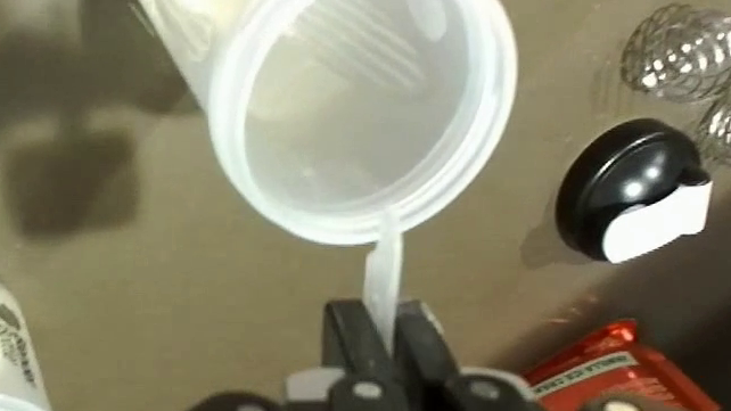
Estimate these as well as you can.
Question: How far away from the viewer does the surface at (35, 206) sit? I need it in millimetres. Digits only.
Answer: 411

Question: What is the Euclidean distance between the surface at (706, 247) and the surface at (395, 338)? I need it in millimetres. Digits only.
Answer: 543

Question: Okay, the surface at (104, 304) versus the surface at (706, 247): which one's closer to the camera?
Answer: surface at (104, 304)

